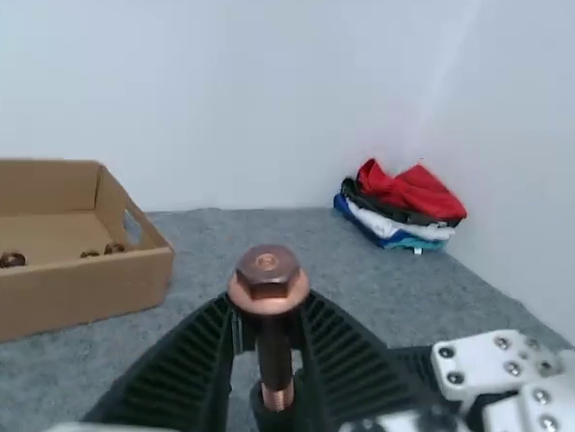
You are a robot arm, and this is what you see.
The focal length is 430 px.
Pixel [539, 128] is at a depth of 63.3 centimetres.
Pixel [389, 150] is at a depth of 79.7 centimetres.
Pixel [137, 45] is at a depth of 47.0 centimetres.
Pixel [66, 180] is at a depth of 48.5 centimetres.
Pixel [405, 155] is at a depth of 82.8 centimetres.
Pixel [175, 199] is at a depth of 59.3 centimetres.
